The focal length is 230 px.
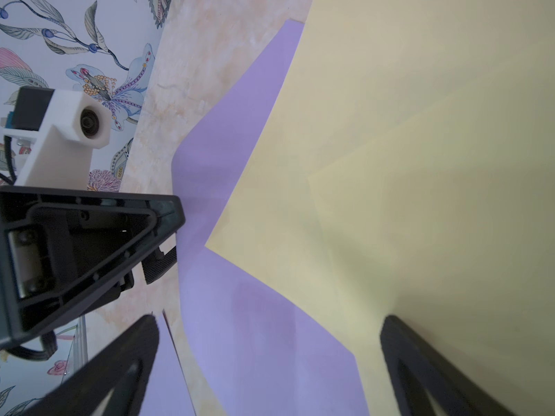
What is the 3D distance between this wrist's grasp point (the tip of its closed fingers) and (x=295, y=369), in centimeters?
4.5

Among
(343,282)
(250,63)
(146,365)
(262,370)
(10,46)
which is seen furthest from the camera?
(10,46)

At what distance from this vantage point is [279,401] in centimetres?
13.1

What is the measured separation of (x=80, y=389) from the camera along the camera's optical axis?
0.187 feet

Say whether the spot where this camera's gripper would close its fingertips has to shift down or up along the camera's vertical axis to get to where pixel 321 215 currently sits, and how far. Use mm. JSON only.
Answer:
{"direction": "up", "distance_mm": 44}

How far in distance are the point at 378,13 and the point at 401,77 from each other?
3.9cm

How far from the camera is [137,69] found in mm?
428

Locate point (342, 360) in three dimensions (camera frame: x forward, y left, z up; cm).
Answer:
(11.0, -3.0, -6.6)

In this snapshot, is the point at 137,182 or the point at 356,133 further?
the point at 137,182

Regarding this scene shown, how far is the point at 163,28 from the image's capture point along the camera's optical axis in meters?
0.427

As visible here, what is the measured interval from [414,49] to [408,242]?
0.079m

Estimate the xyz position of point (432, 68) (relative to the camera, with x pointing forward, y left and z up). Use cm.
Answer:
(9.8, -6.4, 5.5)

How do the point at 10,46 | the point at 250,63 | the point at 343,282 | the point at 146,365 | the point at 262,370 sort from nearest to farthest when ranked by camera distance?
the point at 146,365
the point at 343,282
the point at 262,370
the point at 250,63
the point at 10,46

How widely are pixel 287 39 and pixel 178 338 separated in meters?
0.250

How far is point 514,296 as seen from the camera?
7.7 centimetres

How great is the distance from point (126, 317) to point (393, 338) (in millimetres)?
352

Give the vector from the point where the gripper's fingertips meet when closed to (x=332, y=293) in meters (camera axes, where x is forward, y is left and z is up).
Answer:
(0.021, -0.030, 0.008)

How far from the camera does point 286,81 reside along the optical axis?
158 mm

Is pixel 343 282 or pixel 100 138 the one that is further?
pixel 100 138

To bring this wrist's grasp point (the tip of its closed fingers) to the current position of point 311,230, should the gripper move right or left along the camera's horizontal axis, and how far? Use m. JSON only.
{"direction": "right", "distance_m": 0.021}

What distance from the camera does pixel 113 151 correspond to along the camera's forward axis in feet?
1.512

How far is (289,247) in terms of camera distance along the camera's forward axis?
13.8cm

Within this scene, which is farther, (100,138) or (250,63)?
(250,63)

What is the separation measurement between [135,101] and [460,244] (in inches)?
21.37

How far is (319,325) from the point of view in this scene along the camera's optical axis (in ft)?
0.395

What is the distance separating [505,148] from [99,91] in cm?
55.0

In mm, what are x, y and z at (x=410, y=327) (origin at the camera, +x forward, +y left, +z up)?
(94, -52, -43)
